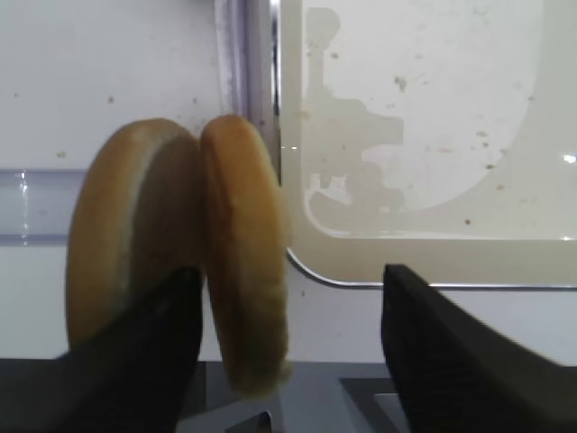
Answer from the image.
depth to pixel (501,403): 59 mm
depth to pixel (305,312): 212 mm
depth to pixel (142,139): 117 mm
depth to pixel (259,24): 167 mm
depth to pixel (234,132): 127 mm
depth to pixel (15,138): 183 mm
